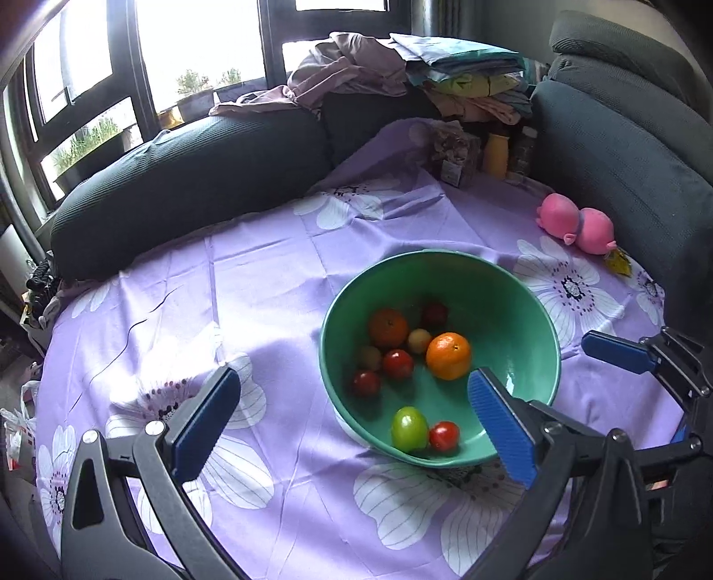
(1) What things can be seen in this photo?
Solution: A bowl of fruit on a flowered cloth, a pink toy, dark cushions, folded fabrics, potted plants by a window, and gripper jaws.
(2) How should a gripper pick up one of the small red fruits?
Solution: Gently, with a light grip
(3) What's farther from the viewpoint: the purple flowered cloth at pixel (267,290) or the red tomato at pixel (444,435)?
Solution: The purple flowered cloth.
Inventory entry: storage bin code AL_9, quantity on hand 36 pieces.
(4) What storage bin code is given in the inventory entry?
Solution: AL_9
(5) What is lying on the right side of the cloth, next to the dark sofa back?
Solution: A pink plush toy
